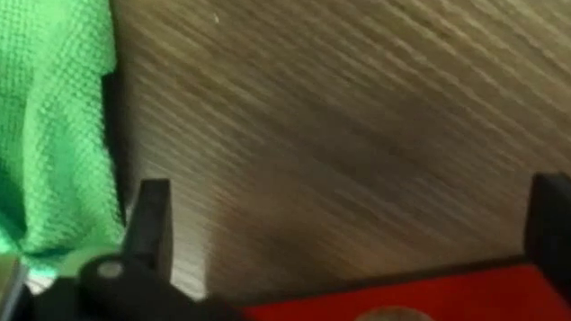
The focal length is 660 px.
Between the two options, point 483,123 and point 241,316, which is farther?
point 483,123

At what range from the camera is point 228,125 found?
0.20 metres

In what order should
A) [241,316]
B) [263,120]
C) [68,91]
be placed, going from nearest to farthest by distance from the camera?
[241,316]
[68,91]
[263,120]

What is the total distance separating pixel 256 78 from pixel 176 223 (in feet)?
0.19

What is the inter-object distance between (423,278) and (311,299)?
0.124 ft

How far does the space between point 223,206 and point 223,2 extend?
6.5 centimetres

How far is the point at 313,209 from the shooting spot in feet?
0.69

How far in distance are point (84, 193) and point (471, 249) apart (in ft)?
0.40

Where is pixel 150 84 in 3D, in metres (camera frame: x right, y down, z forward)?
(-0.040, -0.022, 0.191)

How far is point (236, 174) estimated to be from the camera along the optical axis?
0.20 metres

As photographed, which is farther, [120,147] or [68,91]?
[120,147]

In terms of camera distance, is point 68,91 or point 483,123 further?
point 483,123

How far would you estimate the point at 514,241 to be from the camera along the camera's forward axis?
0.21 meters

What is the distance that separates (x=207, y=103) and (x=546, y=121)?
0.10 meters

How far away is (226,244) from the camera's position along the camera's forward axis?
0.22 m

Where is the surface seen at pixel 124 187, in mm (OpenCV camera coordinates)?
(-51, 9, 207)

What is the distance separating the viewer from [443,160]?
202 mm

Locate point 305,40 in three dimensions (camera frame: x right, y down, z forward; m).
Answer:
(0.005, -0.034, 0.185)

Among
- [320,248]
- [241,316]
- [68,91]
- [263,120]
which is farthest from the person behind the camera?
[320,248]

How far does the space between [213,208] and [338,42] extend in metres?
0.07

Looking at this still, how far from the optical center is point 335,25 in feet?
0.60

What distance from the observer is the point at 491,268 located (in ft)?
0.72

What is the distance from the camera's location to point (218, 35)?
184mm
